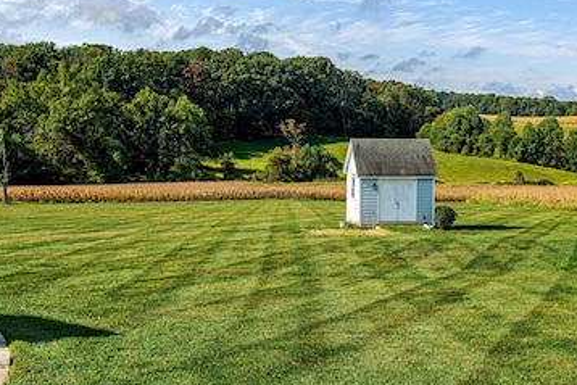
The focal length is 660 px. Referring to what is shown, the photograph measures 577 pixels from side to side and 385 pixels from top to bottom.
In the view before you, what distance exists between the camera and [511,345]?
11480 mm

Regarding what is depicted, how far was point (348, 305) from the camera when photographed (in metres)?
14.9

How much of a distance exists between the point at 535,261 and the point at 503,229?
397 inches

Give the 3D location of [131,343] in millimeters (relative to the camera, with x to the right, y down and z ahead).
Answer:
(-2602, 2537, 11789)

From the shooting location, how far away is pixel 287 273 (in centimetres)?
1894

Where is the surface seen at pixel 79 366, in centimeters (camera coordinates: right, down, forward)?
(-308, 259, 1062)

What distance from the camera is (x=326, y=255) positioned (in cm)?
2242

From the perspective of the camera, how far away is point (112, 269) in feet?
62.7

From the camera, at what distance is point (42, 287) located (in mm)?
16609

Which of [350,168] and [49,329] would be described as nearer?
[49,329]

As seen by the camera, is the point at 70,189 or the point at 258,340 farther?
the point at 70,189

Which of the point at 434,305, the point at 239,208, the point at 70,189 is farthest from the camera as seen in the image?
the point at 70,189

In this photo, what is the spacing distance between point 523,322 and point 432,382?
4.32 metres

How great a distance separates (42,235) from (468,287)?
670 inches

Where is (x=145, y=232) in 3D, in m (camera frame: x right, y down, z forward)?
(-5.83, 1.63, 28.57)

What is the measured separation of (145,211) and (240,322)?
30.1 metres

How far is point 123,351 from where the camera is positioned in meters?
11.3

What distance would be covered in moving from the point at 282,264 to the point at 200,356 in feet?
30.6

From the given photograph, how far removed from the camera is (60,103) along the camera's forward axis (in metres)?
68.0

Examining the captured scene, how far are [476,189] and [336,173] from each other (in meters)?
15.5

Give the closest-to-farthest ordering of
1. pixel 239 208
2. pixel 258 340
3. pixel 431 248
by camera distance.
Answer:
pixel 258 340
pixel 431 248
pixel 239 208

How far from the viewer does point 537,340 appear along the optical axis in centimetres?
1174

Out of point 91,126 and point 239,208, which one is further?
point 91,126
